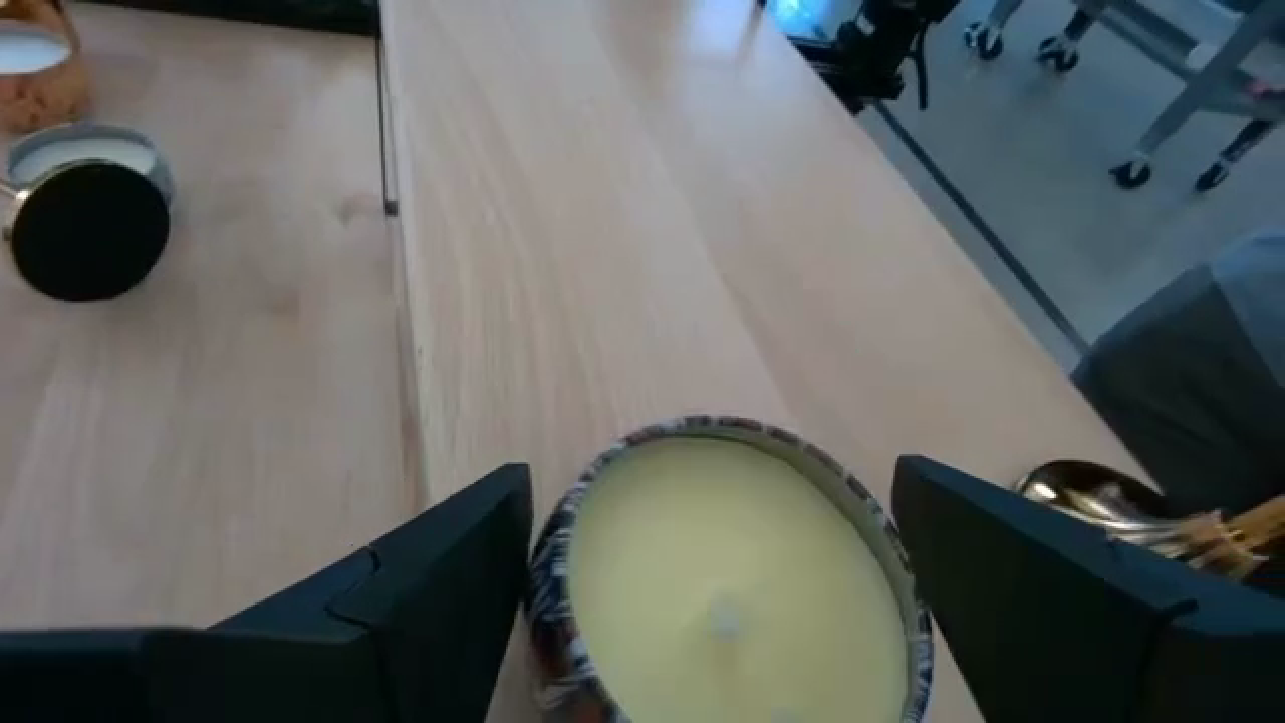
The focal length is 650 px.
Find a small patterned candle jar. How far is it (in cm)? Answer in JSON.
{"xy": [725, 609], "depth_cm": 9.3}
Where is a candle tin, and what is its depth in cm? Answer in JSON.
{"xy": [565, 689], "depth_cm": 8.0}
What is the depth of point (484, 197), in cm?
19.2
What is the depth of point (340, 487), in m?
0.275
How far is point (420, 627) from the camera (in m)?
0.068
